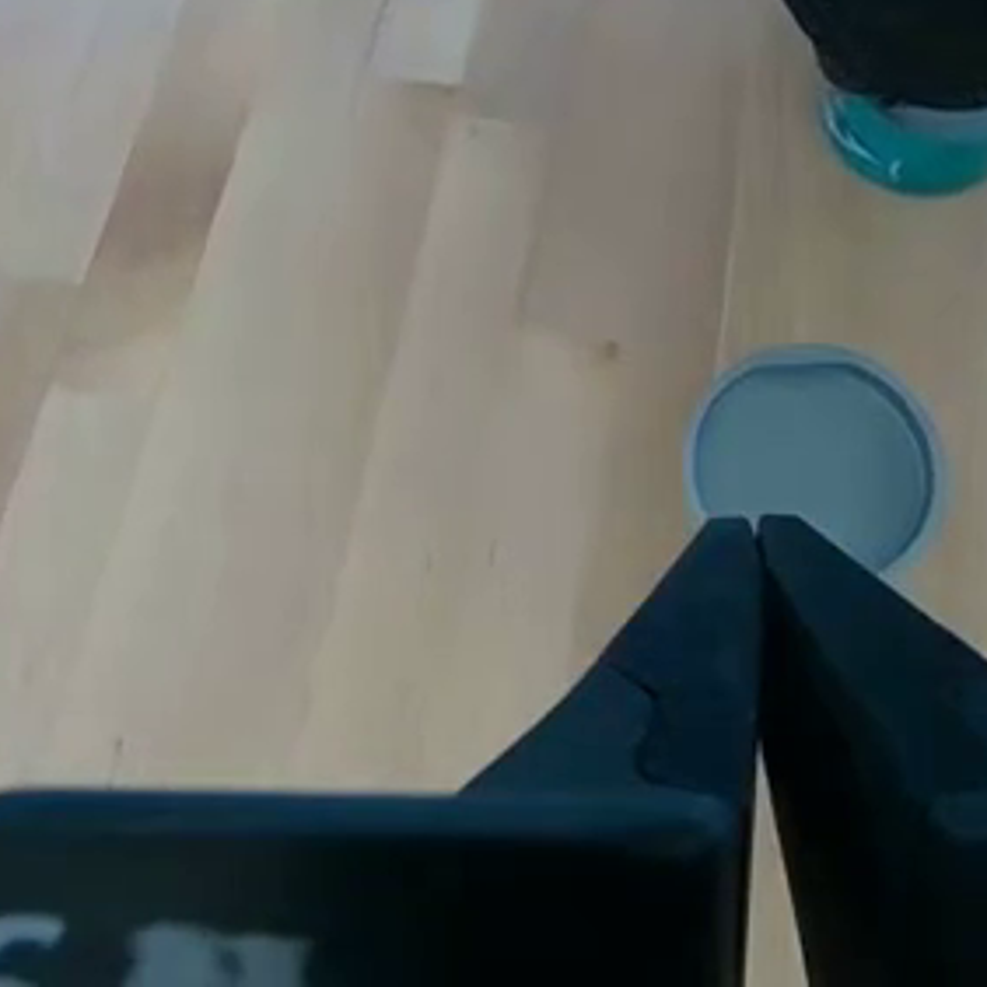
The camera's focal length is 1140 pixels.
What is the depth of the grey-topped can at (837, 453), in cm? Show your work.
Real size: about 6.4 cm
Edges: (701, 408), (947, 489)
Size in pixels = sqrt((947 - 701)^2 + (489 - 408)^2) = 259 px
Depth = focal length * real size / size in pixels = 1140 * 6.4 / 259 = 28.2 cm
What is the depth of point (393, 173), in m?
0.513
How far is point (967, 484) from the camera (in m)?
0.309
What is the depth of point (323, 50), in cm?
53.6
